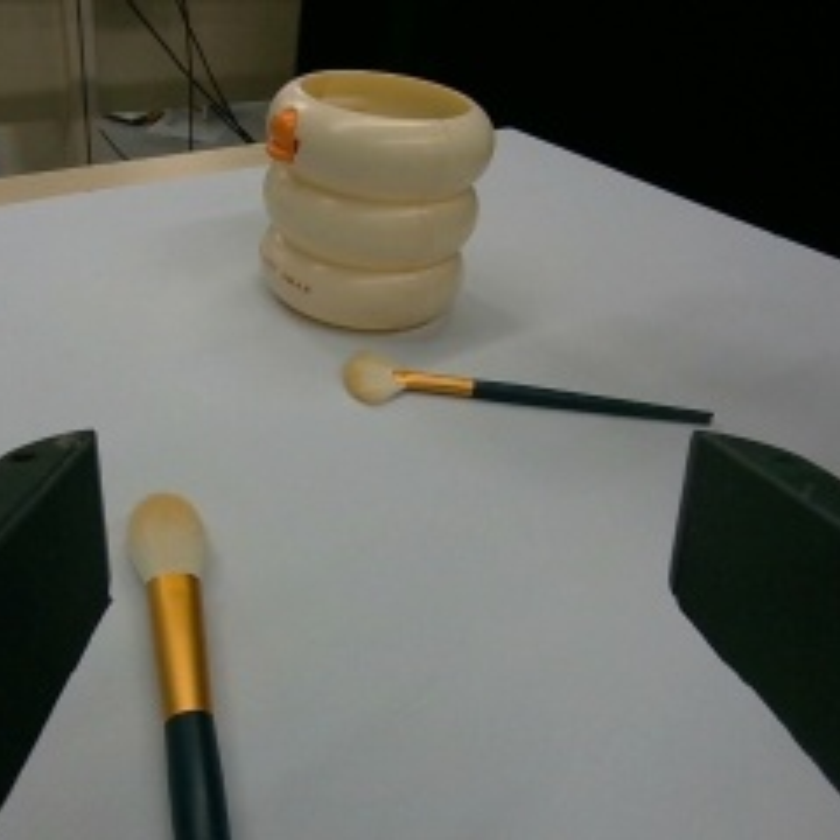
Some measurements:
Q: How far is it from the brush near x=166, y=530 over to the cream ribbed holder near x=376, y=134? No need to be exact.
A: 180 millimeters
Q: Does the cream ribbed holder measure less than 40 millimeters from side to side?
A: Nope
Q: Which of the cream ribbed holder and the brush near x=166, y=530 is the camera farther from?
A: The cream ribbed holder
